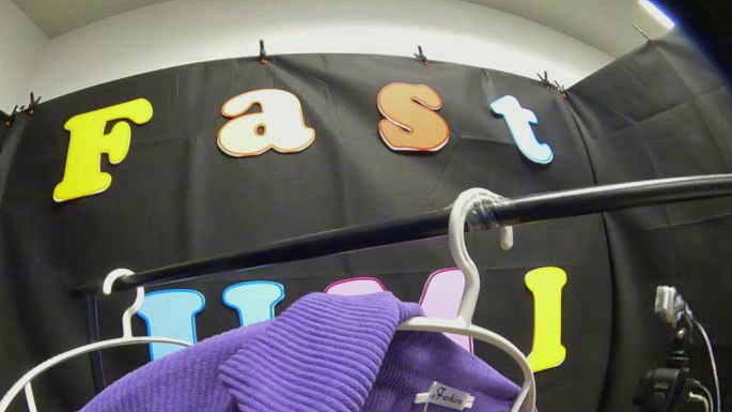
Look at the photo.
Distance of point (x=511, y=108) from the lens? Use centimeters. 102.8
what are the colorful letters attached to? the black backdrop
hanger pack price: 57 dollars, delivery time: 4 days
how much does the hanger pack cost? 57 dollars
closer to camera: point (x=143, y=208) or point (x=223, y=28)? point (x=143, y=208)
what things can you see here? purple garment, white hangers, black rail, colorful letters, black backdrop, clips
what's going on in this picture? a purple ribbed garment and white hangers are at a dark rail, in front of a black backdrop with big colorful letters on it.
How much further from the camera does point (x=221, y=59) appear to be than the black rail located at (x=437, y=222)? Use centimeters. 68.5
